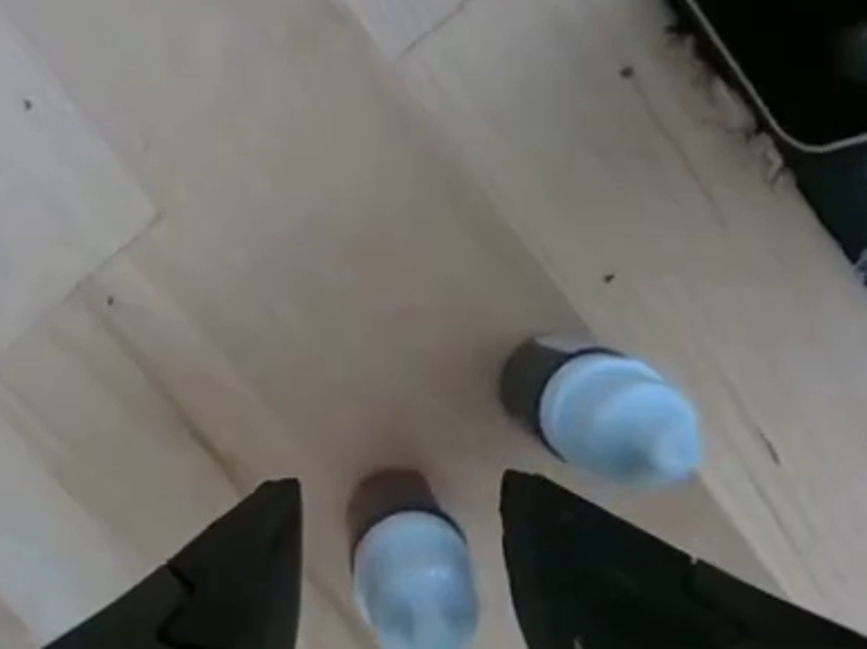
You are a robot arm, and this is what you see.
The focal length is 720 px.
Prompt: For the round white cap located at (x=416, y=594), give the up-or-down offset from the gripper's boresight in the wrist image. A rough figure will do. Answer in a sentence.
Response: It's 1 centimeter down.

